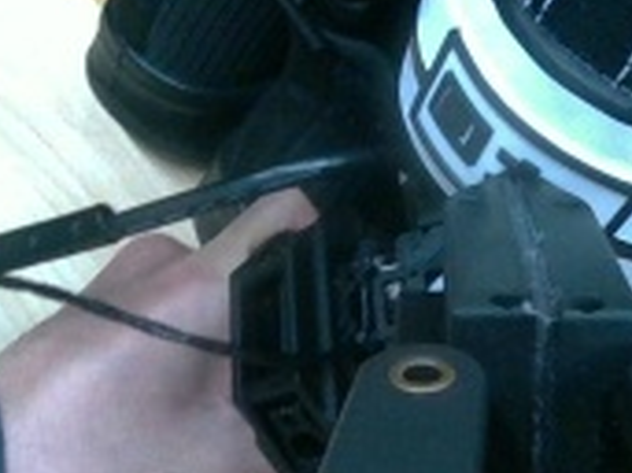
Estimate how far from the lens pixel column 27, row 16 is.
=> About 15.4 inches
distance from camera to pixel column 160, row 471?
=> About 9.0 inches
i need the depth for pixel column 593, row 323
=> About 3.0 inches
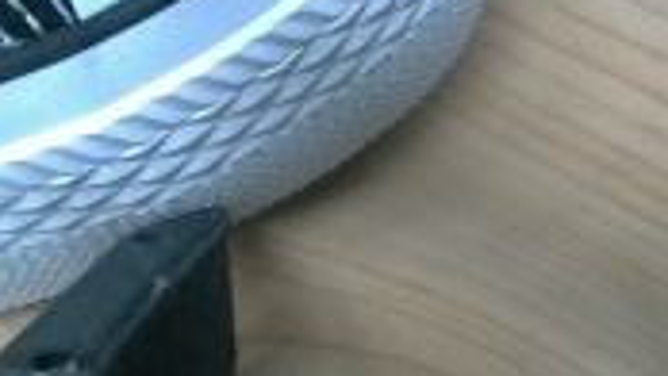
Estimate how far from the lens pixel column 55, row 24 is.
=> About 3.5 inches
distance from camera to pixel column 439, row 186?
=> About 4.7 inches
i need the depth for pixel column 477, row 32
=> About 5.2 inches
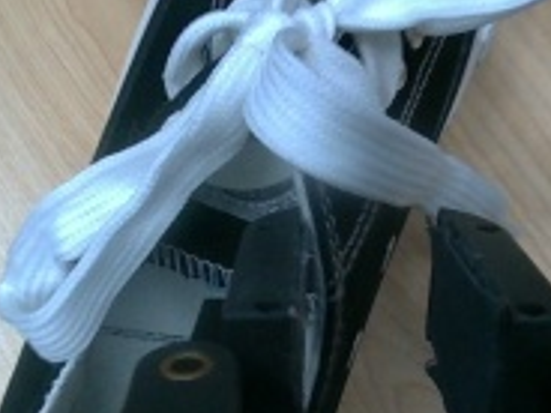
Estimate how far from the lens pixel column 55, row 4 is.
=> About 8.0 inches
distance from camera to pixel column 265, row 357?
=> About 3.0 inches
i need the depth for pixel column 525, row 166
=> About 7.4 inches
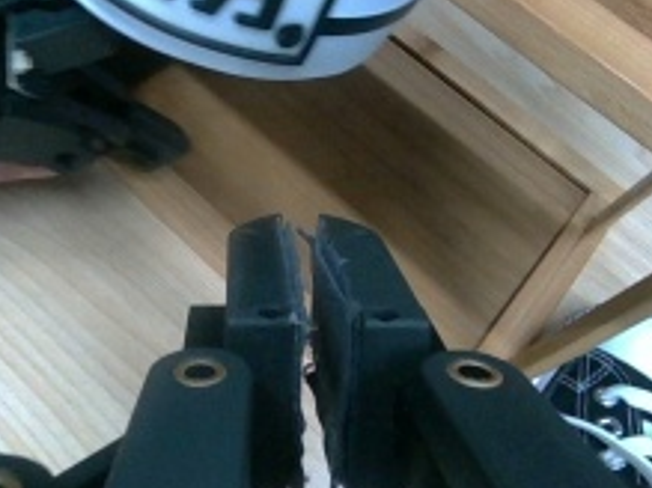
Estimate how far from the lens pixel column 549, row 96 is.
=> About 17.7 inches
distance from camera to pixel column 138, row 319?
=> About 11.1 inches
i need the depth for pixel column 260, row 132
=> About 14.0 inches
